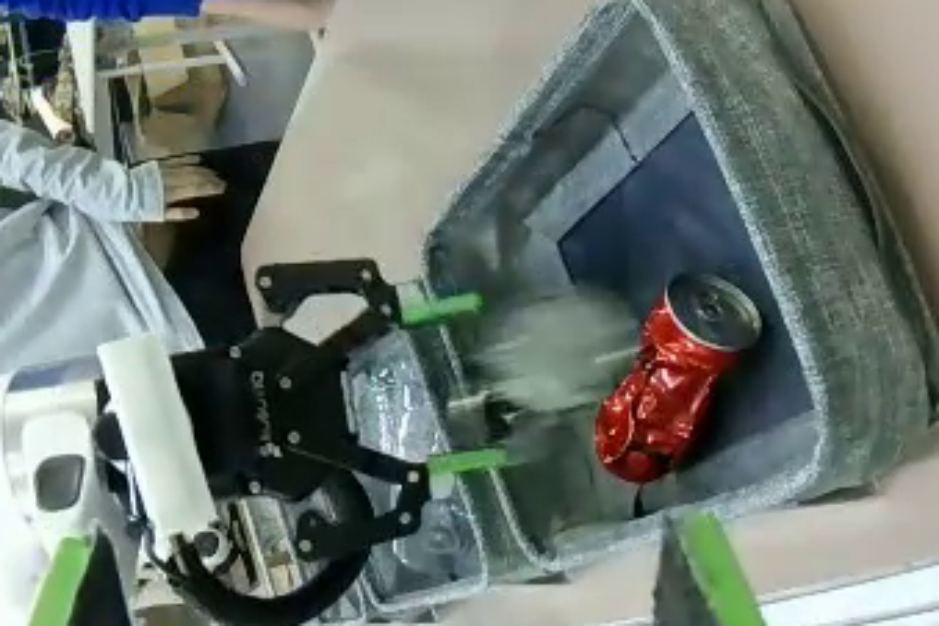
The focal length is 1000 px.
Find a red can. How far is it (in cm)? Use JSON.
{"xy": [668, 372], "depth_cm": 47.9}
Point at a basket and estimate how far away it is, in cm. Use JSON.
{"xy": [835, 192], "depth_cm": 36.5}
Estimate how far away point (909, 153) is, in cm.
37.2
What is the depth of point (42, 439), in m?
0.43
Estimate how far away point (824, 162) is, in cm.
37.1
